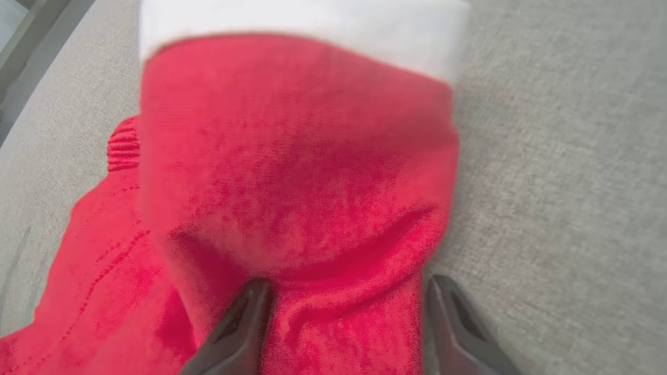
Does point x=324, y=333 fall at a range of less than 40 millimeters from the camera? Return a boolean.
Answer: false
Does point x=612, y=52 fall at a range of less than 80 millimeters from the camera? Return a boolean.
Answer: false
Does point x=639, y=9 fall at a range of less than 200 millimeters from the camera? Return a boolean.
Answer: true
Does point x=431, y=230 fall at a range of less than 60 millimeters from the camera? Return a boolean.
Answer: false
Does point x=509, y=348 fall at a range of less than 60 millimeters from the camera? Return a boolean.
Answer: false
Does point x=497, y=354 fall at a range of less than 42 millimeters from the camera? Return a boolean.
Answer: false
